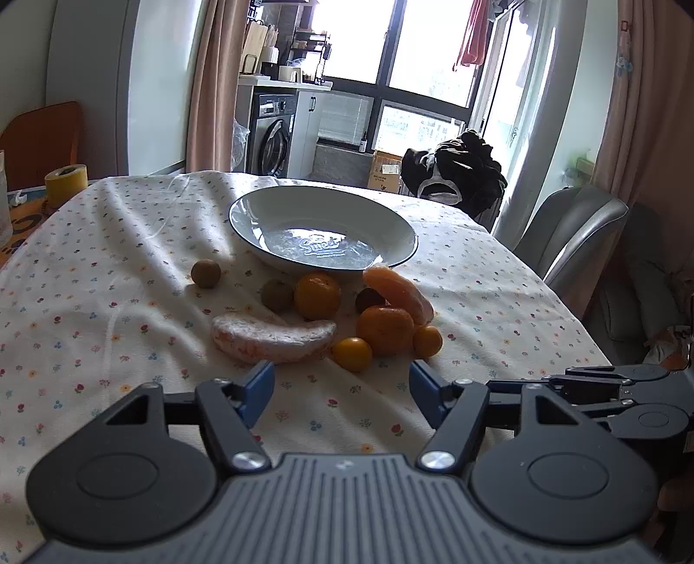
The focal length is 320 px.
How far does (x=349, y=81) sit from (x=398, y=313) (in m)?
2.847

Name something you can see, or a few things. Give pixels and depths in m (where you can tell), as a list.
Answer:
- white plate [243,208]: 0.342 m
- grey chair [572,229]

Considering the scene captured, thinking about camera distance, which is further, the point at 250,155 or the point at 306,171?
the point at 306,171

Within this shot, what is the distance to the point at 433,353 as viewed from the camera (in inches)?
9.72

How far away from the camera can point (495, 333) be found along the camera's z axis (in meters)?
0.296

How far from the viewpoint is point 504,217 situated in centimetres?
127.0

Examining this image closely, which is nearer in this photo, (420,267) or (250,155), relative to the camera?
(420,267)

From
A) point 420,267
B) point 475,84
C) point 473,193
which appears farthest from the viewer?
point 475,84

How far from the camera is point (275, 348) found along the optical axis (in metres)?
0.207

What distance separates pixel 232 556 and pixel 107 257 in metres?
0.340

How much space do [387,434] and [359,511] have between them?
0.154 m

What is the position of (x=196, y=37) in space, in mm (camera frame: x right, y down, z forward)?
(-533, -914, 807)

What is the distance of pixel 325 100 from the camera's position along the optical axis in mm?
2466

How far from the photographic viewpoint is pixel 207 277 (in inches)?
10.39

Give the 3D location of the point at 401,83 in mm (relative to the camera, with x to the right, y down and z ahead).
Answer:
(497, -1760, 2331)

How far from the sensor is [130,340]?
20.2 centimetres

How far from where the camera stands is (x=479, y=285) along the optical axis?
366 millimetres

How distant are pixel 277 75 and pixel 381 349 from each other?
201.7 centimetres
